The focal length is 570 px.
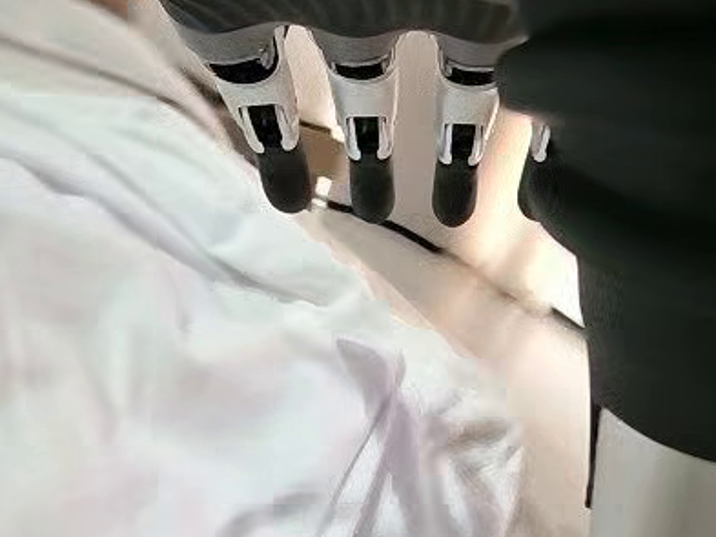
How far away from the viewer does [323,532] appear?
7.94 inches

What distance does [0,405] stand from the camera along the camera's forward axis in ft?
0.659

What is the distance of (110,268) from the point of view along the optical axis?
0.303m

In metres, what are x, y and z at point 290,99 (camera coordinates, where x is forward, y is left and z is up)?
(0.153, 0.016, 0.042)

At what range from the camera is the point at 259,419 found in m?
0.238

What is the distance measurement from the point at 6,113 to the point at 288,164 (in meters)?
0.379

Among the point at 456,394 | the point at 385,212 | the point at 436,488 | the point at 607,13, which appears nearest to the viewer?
the point at 607,13

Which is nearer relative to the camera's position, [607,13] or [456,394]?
[607,13]

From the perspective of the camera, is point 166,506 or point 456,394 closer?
point 166,506

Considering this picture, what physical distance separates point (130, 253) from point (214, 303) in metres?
0.057

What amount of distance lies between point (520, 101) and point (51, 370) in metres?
0.216

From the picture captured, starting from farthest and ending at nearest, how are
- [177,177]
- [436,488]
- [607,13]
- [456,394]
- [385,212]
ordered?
[177,177], [456,394], [436,488], [385,212], [607,13]

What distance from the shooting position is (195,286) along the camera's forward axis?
31.7 centimetres

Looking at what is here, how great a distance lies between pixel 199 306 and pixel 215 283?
0.031 metres

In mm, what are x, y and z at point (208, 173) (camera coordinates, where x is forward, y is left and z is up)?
(438, 107, 67)

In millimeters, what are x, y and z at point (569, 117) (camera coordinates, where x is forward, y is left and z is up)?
(55, -20, 14)

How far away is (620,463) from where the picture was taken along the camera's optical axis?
6.2 centimetres

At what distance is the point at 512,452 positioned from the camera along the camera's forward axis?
0.278 m

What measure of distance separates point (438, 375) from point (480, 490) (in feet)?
0.264

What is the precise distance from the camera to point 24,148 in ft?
1.324

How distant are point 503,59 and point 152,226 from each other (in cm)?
32.9

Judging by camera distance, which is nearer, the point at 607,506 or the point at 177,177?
the point at 607,506

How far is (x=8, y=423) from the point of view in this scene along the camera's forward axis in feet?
0.638
